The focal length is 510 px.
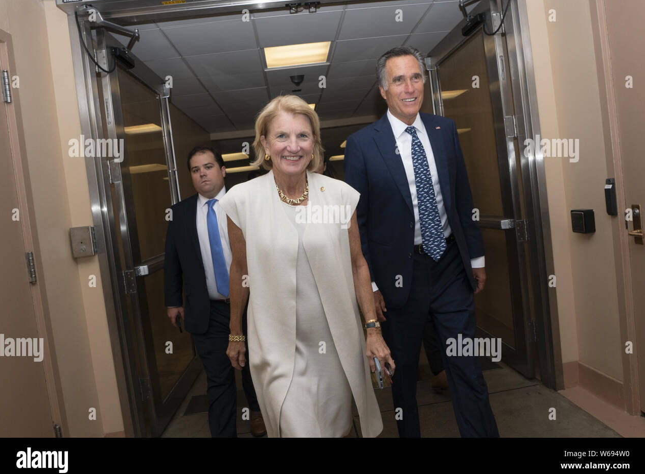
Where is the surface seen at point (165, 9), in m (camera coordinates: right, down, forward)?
(-0.87, -1.27, 2.82)

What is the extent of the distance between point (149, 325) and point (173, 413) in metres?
0.76

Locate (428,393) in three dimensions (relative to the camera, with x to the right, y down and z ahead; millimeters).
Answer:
(711, 1050, 3386)

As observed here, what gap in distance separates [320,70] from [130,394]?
12.6 feet

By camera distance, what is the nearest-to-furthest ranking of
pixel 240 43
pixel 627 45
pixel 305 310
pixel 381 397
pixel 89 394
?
pixel 305 310
pixel 627 45
pixel 89 394
pixel 381 397
pixel 240 43

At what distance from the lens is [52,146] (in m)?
2.74

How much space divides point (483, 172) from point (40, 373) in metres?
3.06

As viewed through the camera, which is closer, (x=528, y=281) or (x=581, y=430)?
(x=581, y=430)

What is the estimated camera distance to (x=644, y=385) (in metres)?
2.53

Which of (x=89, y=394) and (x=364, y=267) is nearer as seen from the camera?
(x=364, y=267)

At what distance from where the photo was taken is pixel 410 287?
7.26 ft

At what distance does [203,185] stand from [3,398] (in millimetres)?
1363

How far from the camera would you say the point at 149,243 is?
363 centimetres

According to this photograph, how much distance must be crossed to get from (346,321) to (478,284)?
918 millimetres

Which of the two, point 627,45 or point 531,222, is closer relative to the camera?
point 627,45

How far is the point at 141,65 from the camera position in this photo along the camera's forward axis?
359cm

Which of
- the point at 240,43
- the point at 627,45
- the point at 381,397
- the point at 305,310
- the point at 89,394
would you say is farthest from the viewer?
the point at 240,43

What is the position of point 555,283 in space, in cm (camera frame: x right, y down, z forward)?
(144, 29, 312)

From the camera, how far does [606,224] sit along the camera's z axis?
2.74 meters

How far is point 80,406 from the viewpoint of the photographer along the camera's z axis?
107 inches

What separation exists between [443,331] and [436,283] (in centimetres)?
21

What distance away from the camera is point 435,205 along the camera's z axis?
225cm

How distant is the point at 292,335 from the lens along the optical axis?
5.60 ft
